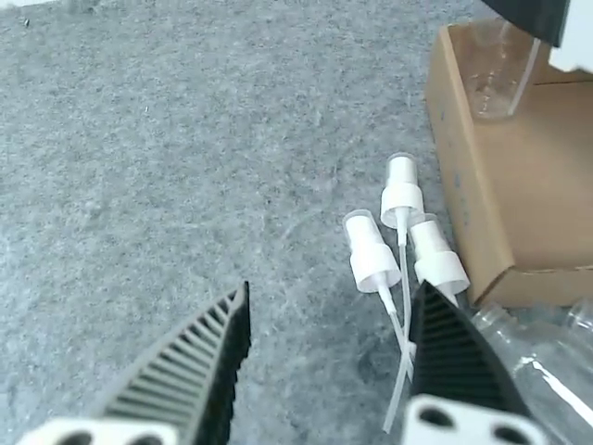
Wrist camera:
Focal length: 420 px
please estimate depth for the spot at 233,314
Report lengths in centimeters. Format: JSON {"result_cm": 11}
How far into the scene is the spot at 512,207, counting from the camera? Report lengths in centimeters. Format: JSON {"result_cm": 24}
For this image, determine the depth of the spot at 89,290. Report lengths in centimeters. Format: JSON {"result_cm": 24}
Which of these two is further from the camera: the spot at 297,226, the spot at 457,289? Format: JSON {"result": "spot at 297,226"}
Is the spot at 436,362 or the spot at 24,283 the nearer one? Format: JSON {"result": "spot at 436,362"}
